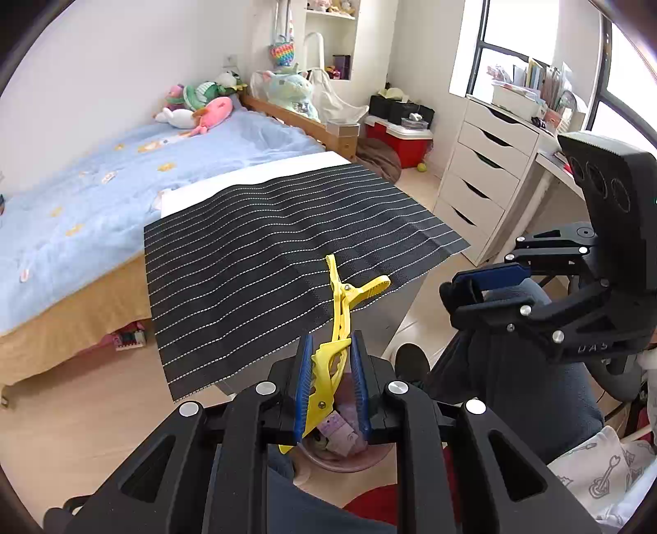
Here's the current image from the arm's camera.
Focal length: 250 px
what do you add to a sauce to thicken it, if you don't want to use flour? cornstarch slurry
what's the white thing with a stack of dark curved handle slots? a chest of drawers
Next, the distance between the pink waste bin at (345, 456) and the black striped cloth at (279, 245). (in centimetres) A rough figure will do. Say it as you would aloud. Fifty-one centimetres.
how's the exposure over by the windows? The windows are blown out to white while the rest of the room is well lit.
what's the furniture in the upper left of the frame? It's a bed with a light blue patterned cover.
